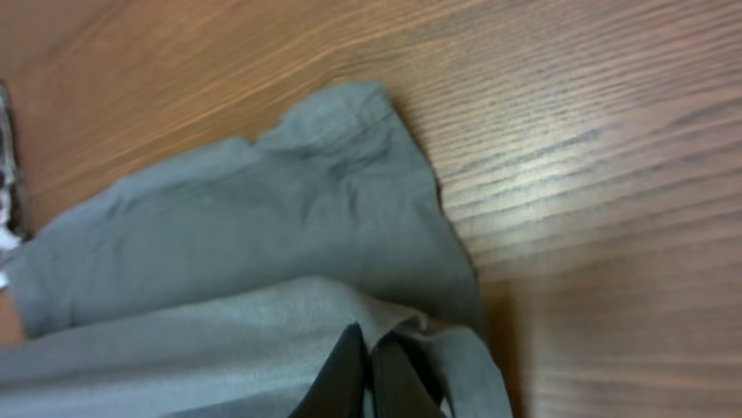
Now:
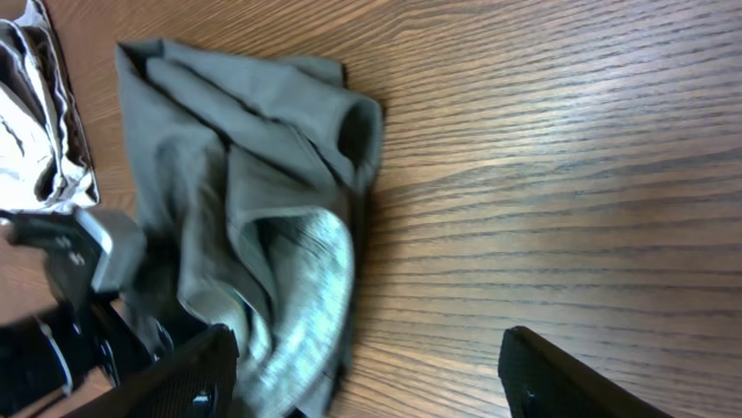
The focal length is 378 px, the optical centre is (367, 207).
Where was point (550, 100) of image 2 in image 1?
[449, 117]
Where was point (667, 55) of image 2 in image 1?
[522, 75]
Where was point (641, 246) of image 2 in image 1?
[536, 220]
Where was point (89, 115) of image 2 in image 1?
[33, 187]
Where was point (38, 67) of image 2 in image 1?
out of view
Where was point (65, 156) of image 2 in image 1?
[4, 225]
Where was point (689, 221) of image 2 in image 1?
[564, 193]
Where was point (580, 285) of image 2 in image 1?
[497, 263]
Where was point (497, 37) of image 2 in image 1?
[405, 76]
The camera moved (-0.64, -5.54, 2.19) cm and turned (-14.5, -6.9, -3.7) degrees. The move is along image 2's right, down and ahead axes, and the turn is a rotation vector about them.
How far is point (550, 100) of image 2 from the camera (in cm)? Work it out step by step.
In image 1: (449, 117)
Lens distortion: small
Without the rotation = (449, 117) rotated by (14.5, 6.9, 3.7) degrees = (519, 9)
Shift in y = 9 − 100 = -91 px
Pixels from centre = 9 − 207 = -198 px
Depth = (focal length × move down − pixels from centre × move ahead) ÷ shift = (378 × (-5.54) − (-198) × 2.19) ÷ (-91) = (-2094.12 − (-433.62)) ÷ (-91) = -1660.5 ÷ (-91) = 18.2 cm
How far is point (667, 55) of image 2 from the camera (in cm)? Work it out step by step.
In image 1: (522, 75)
Lens distortion: small
Without the rotation = (522, 75) rotated by (14.5, 6.9, 3.7) degrees = (618, -45)
Shift in y = -45 − 55 = -100 px
Pixels from centre = -45 − 207 = -252 px
Depth = (focal length × move down − pixels from centre × move ahead) ÷ shift = (378 × (-5.54) − (-252) × 2.19) ÷ (-100) = (-2094.12 − (-551.88)) ÷ (-100) = -1542.24 ÷ (-100) = 15.4 cm
